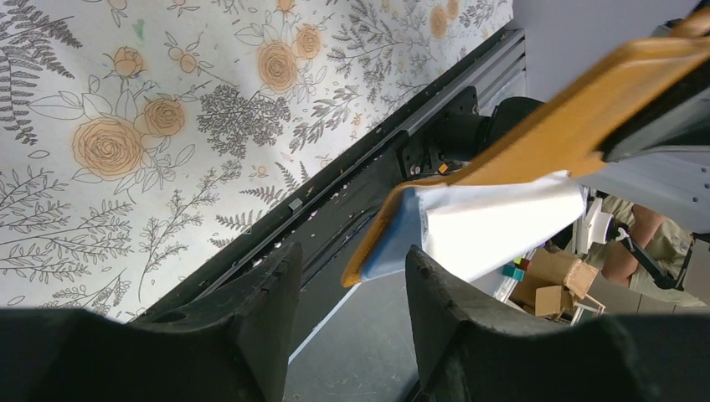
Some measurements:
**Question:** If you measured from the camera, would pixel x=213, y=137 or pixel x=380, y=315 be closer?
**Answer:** Pixel x=213, y=137 is nearer.

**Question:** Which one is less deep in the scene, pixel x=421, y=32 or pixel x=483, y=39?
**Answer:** That would be pixel x=421, y=32.

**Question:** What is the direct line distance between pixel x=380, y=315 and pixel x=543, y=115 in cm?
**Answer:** Close to 44.6 centimeters.

